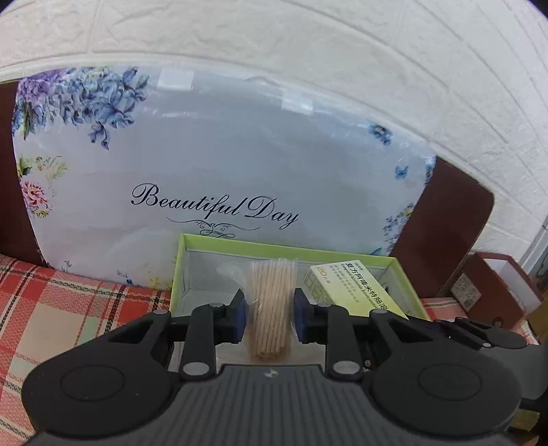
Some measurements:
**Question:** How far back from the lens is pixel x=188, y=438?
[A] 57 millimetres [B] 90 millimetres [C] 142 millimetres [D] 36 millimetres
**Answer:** [D]

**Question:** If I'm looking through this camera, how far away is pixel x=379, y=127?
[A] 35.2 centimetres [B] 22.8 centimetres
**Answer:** [B]

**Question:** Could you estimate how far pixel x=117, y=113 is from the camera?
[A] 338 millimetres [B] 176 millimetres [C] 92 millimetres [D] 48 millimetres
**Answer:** [B]

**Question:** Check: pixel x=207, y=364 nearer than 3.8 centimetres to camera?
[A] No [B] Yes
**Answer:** [A]

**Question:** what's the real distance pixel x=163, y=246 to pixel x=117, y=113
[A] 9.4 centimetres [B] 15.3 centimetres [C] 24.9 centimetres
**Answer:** [B]

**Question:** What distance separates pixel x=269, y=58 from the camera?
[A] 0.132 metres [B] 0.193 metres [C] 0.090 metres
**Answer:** [B]

